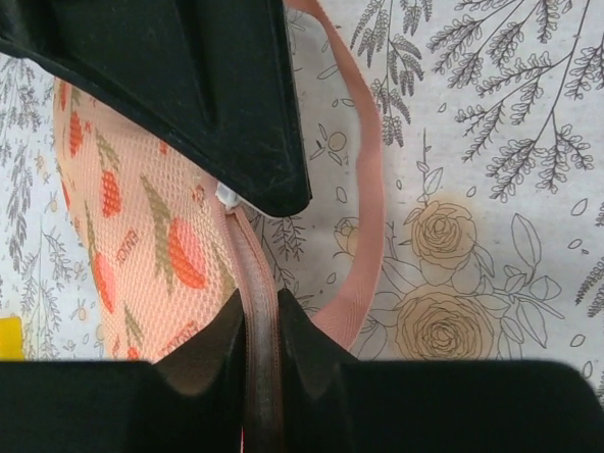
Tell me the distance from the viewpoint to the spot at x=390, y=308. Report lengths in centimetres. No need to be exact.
It's roughly 19 cm from the lens.
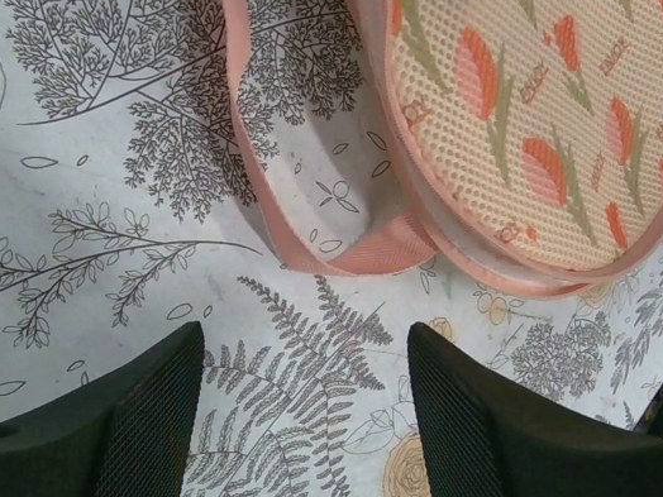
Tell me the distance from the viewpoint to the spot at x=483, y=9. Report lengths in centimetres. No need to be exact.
It's roughly 19 cm from the lens.
